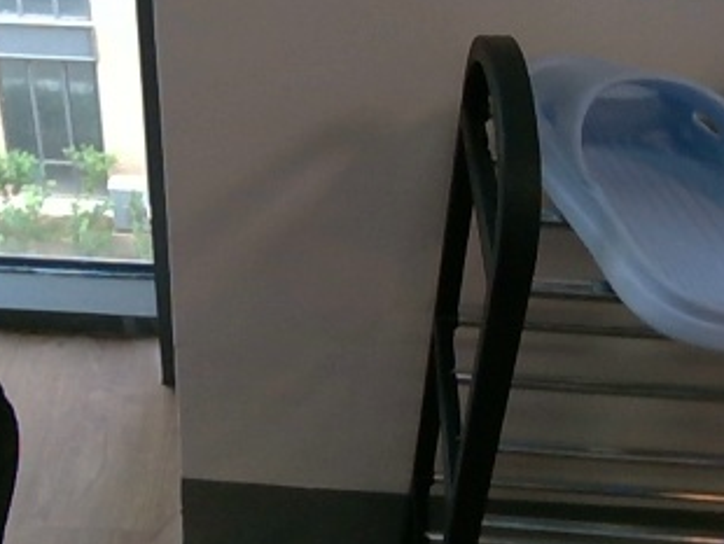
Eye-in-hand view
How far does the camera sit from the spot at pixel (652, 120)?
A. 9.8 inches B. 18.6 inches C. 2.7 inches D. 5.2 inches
B. 18.6 inches
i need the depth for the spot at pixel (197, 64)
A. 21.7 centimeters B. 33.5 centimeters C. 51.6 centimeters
C. 51.6 centimeters
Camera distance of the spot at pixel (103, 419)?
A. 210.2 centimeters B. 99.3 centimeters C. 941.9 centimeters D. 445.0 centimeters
B. 99.3 centimeters
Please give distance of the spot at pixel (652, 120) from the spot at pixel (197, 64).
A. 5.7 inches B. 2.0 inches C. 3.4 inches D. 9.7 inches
D. 9.7 inches
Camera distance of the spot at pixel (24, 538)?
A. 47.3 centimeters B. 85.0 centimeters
B. 85.0 centimeters
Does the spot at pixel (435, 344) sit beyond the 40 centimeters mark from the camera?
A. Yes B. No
A. Yes
